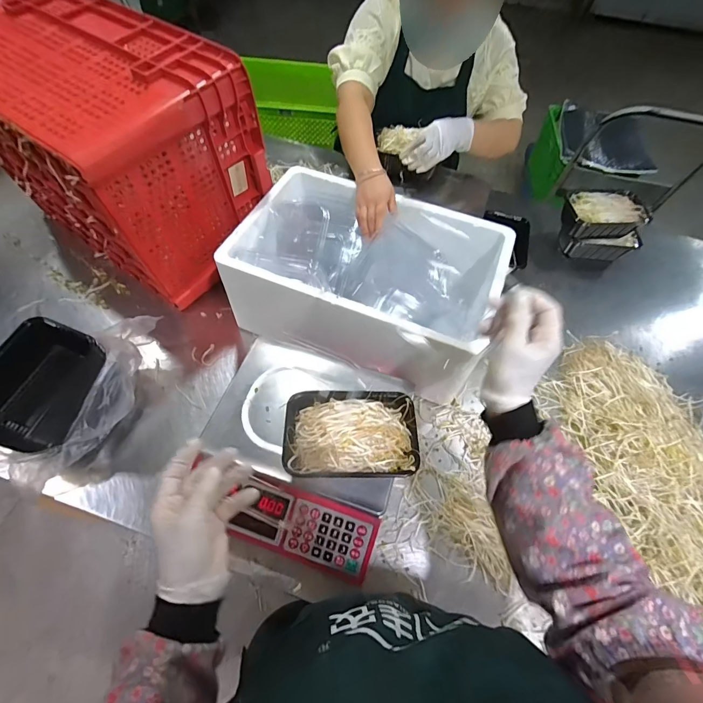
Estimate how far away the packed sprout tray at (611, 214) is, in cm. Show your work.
Opposite edges: (560, 218), (650, 215)
Real size ≈ 21.6 cm
Apparent size = √((650 − 560)² + (218 − 215)²) = 90 px
Focal length ≈ 360 px
Distance from the camera = focal length × real size ÷ apparent size = 360 × 21.6 ÷ 90 = 86.4 cm
